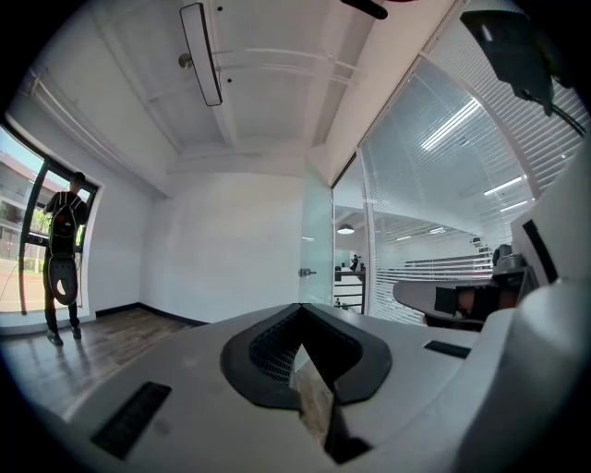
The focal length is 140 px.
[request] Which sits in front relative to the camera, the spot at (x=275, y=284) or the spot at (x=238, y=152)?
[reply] The spot at (x=275, y=284).
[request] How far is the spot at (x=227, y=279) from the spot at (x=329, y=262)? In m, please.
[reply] Approximately 1.43 metres.
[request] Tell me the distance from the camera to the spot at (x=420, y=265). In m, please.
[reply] Approximately 0.61 metres.
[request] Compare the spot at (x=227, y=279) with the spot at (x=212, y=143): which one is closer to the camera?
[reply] The spot at (x=227, y=279).
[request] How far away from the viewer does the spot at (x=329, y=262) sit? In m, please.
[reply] Approximately 1.82 metres.
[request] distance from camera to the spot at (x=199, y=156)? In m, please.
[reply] Approximately 2.14 metres.
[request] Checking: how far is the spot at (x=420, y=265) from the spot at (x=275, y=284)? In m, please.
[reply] Approximately 1.69 metres.
